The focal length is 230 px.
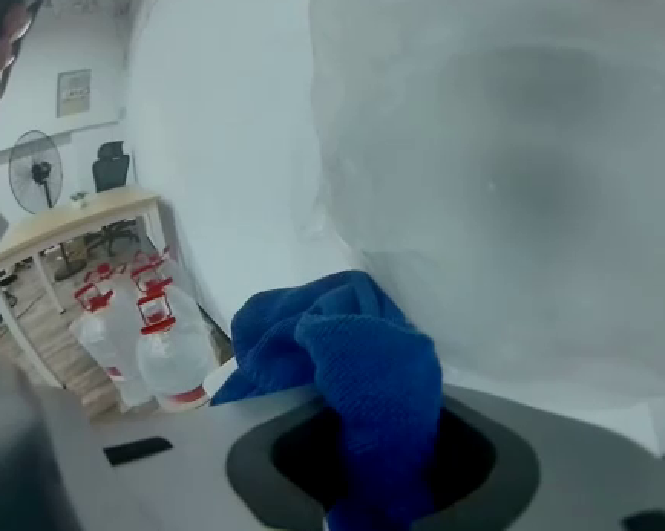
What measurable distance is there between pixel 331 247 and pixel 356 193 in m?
0.113

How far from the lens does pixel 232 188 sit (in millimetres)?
586

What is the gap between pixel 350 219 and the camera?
339 millimetres

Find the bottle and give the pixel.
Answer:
(586,140)

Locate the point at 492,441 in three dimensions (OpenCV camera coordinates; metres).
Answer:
(0.043, 0.052, 0.047)

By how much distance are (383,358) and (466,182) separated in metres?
0.223

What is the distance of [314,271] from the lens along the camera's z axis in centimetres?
45.7

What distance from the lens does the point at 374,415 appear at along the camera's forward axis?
0.215 feet

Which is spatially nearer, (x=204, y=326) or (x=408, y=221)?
(x=408, y=221)

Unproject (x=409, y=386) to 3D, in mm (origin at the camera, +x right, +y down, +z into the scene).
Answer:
(23, 39, 65)

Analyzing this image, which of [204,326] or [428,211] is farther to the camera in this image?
[204,326]

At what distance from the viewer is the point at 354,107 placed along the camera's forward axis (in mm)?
276

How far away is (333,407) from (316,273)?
1.260 feet

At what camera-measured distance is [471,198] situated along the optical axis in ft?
0.697

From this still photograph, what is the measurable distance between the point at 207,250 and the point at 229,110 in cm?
51.3

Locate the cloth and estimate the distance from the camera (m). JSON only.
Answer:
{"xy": [350, 361], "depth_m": 0.070}

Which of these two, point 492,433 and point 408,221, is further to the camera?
point 408,221

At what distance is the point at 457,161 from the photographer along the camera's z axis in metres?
0.210

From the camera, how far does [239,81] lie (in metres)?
0.444
